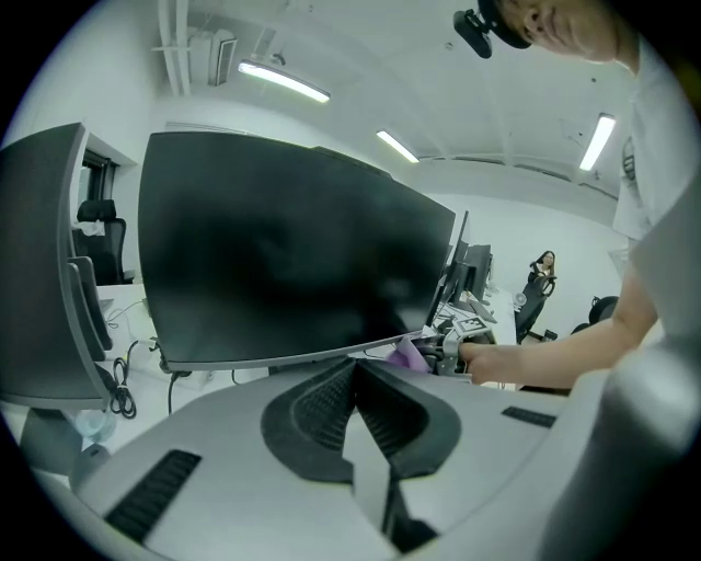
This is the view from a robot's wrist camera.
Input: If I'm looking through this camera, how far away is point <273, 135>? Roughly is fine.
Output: 191 centimetres from the camera.
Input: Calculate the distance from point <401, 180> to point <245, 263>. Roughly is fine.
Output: Just about 477 centimetres.
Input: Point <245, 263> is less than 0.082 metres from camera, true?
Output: No
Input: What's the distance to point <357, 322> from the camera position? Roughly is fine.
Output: About 30 centimetres.
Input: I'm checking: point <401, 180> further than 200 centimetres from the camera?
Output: Yes
